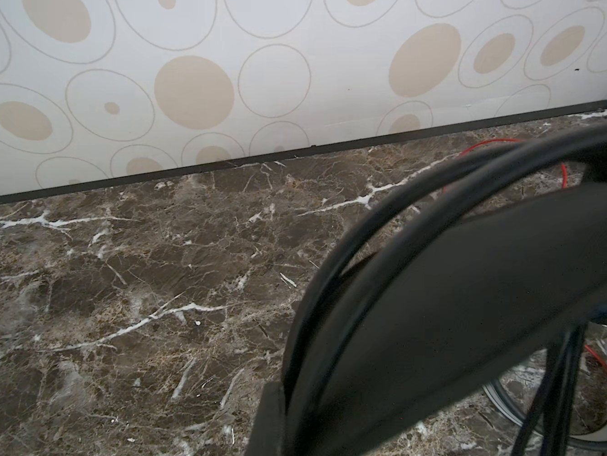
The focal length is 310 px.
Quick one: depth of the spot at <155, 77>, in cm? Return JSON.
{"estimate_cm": 38.1}
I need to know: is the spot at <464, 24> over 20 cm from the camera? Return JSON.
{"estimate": true}
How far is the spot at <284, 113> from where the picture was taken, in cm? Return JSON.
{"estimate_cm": 47.1}
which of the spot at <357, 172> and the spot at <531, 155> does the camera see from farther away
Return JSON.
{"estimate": "spot at <357, 172>"}
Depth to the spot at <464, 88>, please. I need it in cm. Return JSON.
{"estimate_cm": 50.9}
